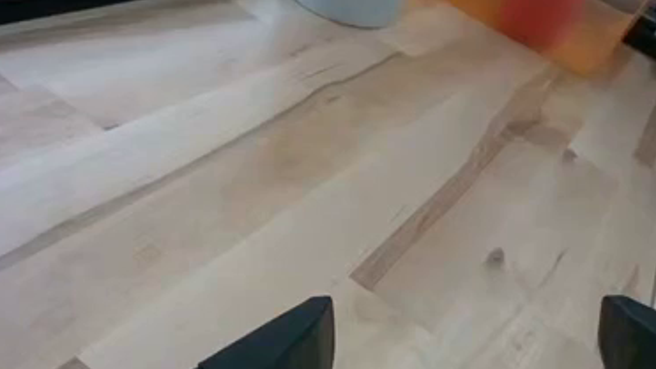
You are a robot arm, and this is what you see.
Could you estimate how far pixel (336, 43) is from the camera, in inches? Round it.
About 17 in from the camera.
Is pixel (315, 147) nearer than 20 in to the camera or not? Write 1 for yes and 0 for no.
1
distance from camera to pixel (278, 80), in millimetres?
Around 358 mm.
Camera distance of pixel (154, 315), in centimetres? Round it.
That's 21 cm.
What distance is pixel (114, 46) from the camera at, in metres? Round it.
Close to 0.34 m.
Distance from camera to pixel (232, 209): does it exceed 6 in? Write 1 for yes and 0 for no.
1
